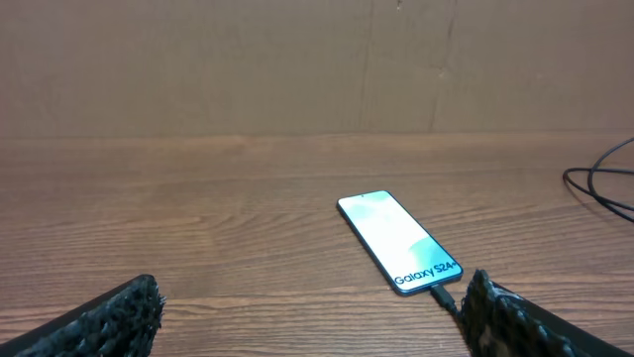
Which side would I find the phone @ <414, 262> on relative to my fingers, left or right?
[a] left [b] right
[b]
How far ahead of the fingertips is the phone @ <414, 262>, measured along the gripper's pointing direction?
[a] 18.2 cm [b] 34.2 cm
[a]
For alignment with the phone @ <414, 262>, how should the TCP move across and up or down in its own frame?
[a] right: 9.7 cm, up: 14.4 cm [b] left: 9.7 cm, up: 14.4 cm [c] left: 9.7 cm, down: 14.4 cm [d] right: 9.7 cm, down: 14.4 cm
[d]
